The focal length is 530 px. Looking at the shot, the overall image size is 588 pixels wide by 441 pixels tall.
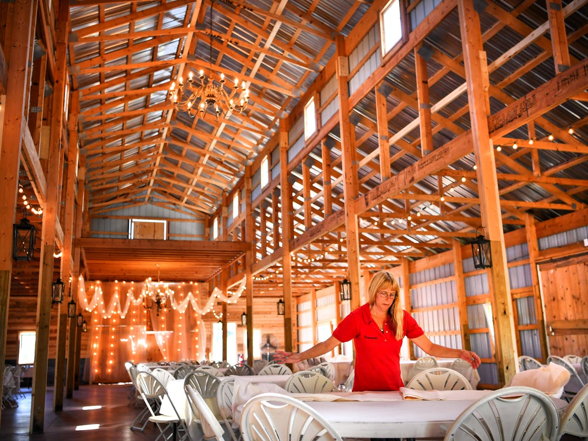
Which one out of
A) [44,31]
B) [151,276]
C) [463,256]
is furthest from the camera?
[151,276]

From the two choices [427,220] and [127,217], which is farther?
[127,217]

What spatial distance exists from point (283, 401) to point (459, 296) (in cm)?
1394

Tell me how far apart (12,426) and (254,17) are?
10012mm

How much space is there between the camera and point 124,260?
18.2 metres

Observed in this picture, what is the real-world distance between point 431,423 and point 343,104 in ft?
32.1

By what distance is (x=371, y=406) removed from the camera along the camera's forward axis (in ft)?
9.22

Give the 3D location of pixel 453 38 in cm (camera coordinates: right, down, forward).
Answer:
(269, -308, 905)

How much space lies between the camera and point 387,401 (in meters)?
2.97

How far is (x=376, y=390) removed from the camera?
11.2 ft

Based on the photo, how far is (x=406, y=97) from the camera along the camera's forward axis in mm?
10498

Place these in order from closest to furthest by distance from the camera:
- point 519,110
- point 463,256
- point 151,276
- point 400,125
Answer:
point 519,110
point 400,125
point 463,256
point 151,276

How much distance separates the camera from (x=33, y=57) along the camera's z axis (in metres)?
8.73

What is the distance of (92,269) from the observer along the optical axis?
66.5 ft

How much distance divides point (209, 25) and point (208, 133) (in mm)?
5958

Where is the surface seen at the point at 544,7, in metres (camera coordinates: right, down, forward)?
(3.74, -3.17, 7.98)

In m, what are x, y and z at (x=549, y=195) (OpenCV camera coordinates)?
(5.86, -0.58, 12.27)

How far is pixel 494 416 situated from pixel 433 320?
15.1m

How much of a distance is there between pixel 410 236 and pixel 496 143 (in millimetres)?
10315

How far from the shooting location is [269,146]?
56.5 ft

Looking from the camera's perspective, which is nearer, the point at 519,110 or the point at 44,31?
the point at 519,110

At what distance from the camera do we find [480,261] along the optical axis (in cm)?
676

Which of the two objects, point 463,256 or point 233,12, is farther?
point 463,256
